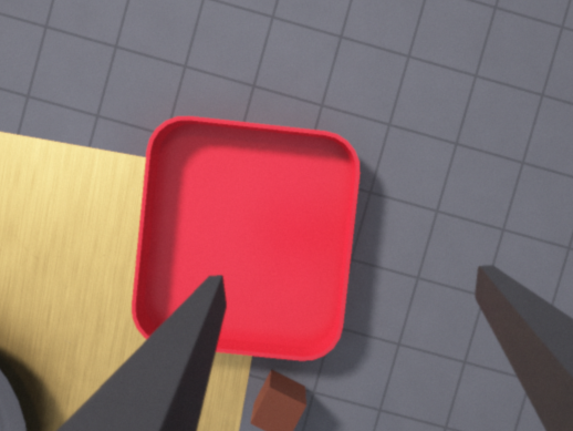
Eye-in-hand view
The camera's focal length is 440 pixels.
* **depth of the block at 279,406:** 281 mm
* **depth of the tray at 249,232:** 296 mm
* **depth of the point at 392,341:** 304 mm
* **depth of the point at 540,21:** 285 mm
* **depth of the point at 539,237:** 296 mm
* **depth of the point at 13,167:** 299 mm
